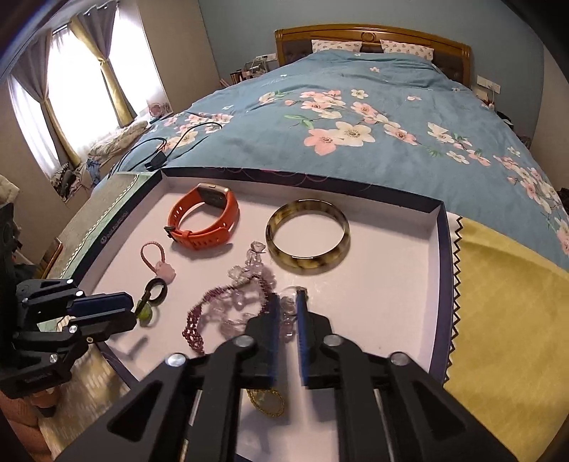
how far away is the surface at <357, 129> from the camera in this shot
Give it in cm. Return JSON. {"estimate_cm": 39.6}
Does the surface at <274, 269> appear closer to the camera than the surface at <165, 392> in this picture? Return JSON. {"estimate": false}
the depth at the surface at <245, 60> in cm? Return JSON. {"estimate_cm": 180.6}
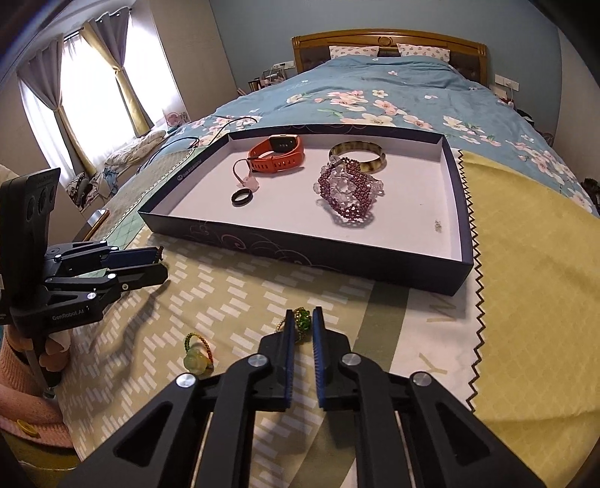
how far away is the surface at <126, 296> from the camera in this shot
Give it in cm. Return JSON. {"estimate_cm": 17.2}
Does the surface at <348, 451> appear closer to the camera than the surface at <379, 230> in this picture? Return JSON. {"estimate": true}
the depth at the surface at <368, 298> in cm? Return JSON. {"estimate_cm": 13.1}
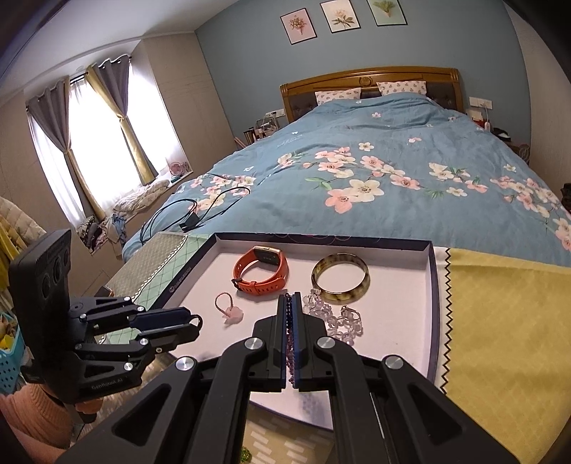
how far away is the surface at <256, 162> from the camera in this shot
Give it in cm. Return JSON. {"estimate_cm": 107.8}
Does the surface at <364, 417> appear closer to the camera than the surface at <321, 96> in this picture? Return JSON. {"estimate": true}
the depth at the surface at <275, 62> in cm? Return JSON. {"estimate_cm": 175.4}
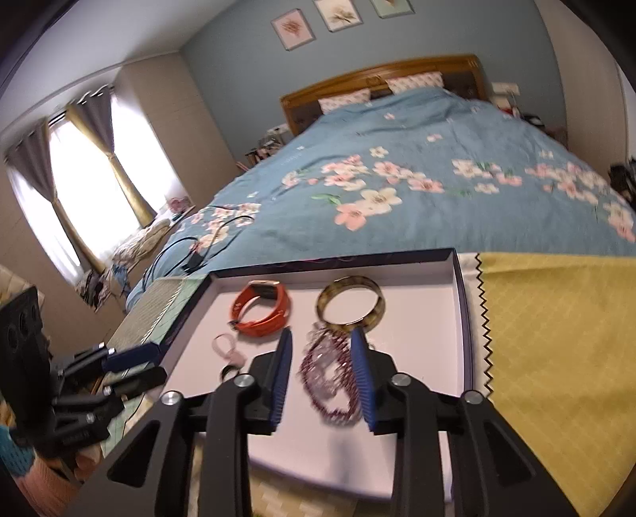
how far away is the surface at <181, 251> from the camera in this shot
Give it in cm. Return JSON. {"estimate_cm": 80.2}
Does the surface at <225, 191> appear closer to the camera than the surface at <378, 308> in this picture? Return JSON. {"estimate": false}
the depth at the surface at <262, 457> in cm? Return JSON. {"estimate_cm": 14.0}
